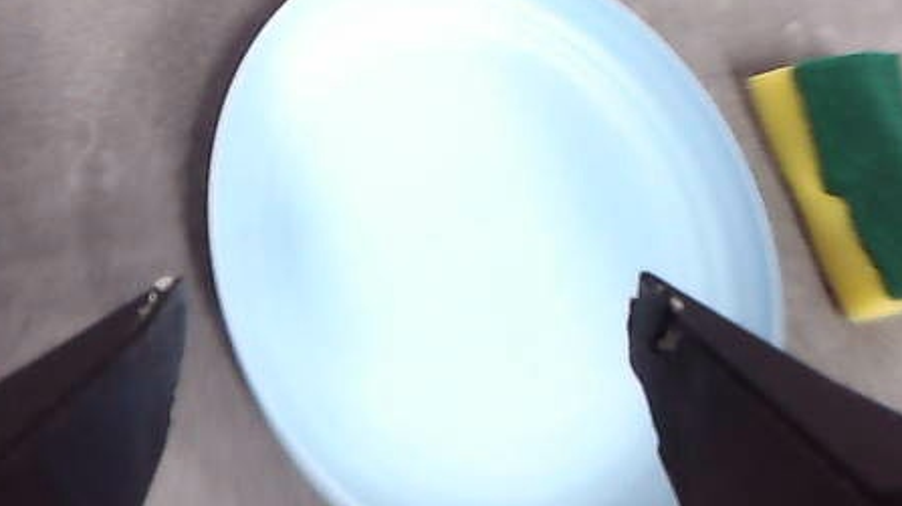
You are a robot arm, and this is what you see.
**Which way should I jog the tool to line it up with the plate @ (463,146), left or right?**
right

**Range to the plate (inches)? Say it as you would aloud.**
twelve inches

